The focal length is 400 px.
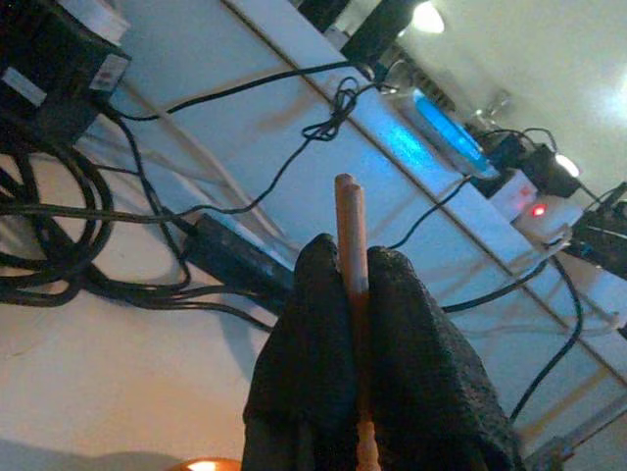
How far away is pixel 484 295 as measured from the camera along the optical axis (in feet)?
1.61

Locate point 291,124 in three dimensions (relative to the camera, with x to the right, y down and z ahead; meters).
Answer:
(-0.027, -0.119, 0.414)

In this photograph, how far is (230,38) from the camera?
15.20 inches

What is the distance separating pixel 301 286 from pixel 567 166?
546 millimetres

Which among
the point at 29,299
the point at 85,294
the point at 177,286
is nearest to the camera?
the point at 29,299

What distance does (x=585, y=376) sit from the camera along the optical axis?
546mm

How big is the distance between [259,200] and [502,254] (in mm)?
287

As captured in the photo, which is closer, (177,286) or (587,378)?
(177,286)

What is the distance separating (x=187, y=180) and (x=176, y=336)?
18.7 centimetres

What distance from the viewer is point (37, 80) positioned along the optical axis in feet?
0.94

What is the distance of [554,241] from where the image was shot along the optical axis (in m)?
0.47

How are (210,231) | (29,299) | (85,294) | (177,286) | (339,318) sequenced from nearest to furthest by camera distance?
(339,318)
(29,299)
(85,294)
(177,286)
(210,231)

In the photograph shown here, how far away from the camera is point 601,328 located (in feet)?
1.66

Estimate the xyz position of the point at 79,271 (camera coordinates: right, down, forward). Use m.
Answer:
(-0.142, 0.019, 0.236)

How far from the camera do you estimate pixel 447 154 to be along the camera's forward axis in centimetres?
40.6

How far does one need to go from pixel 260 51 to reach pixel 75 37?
16.4cm

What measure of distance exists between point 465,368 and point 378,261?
30 mm

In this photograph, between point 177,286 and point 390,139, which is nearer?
point 177,286

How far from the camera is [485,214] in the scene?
0.44 metres

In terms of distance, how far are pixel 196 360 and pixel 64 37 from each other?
0.25 meters

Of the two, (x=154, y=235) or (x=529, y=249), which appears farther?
(x=529, y=249)

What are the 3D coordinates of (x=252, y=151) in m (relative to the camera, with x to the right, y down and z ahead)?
(-0.069, -0.092, 0.419)

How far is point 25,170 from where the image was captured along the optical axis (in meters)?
0.23
